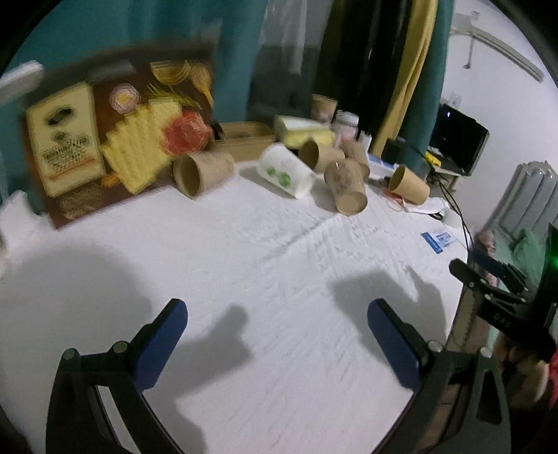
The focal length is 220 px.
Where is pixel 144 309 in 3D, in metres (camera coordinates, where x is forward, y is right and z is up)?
(0.185, -0.138, -0.075)

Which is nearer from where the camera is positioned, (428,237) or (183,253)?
(183,253)

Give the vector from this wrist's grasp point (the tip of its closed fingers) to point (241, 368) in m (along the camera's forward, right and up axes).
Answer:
(0.035, -0.031, -0.082)

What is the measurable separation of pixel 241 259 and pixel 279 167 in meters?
0.170

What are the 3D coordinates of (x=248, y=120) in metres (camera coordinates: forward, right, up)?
(0.483, -0.070, 0.297)

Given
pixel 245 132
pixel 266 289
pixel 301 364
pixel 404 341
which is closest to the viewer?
pixel 404 341

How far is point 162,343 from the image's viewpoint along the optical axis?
79 mm

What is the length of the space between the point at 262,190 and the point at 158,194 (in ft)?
0.602

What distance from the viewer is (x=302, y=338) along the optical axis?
7.71 inches

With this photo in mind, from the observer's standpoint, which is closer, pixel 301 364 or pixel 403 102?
pixel 301 364

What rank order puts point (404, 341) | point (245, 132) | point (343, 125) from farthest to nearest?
point (343, 125)
point (245, 132)
point (404, 341)

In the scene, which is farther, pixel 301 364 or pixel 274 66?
pixel 274 66

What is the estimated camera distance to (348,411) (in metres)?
0.142

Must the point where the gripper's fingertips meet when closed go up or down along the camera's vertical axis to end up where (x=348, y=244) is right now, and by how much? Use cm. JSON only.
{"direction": "up", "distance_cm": 2.5}

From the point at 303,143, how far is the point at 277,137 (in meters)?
0.064

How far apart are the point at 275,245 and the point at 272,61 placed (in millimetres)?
1211

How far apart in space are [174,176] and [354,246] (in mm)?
321

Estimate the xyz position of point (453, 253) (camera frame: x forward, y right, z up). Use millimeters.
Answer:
(331, 366, -32)

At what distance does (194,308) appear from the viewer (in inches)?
7.89

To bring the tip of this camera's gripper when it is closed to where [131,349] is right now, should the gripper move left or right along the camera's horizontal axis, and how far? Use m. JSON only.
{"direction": "left", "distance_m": 0.058}

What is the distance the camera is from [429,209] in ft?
1.342

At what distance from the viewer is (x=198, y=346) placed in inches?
6.81

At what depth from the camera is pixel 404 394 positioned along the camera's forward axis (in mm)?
152

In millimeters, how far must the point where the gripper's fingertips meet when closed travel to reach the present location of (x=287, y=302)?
100

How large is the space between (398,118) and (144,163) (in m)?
1.014

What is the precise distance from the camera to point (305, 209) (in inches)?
13.67

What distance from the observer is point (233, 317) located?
202 mm
